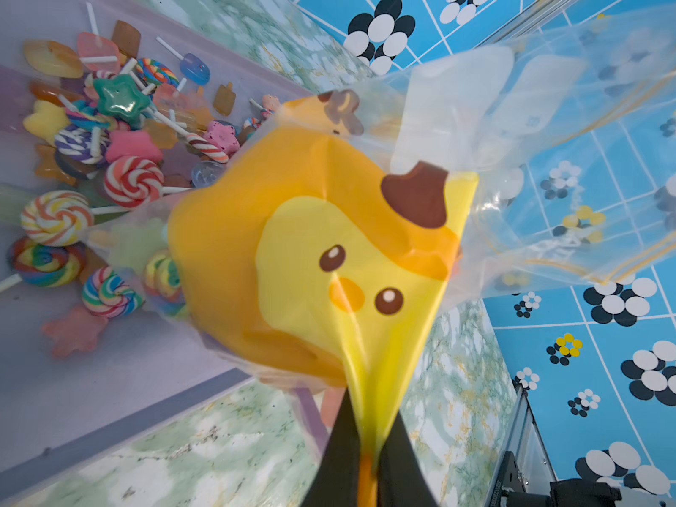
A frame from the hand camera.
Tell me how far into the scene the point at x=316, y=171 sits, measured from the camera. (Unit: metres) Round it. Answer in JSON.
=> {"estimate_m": 0.09}
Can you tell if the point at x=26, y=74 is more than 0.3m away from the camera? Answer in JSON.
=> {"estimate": false}
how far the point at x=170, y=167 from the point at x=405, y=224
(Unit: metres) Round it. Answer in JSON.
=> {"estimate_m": 0.16}
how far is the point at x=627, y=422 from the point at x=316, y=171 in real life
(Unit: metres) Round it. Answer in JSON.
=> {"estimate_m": 0.82}
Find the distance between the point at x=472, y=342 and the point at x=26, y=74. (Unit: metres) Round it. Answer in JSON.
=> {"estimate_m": 0.62}
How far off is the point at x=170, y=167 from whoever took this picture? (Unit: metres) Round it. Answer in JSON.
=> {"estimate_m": 0.18}
